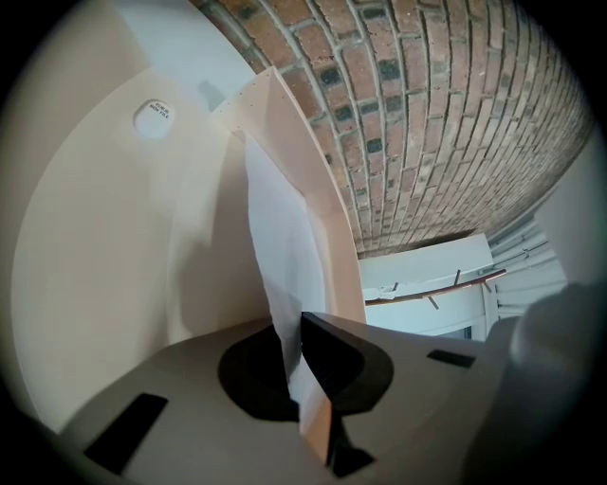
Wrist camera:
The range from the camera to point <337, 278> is 17.6 cm.
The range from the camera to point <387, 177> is 40.5 cm.
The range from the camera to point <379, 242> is 95.7 cm.
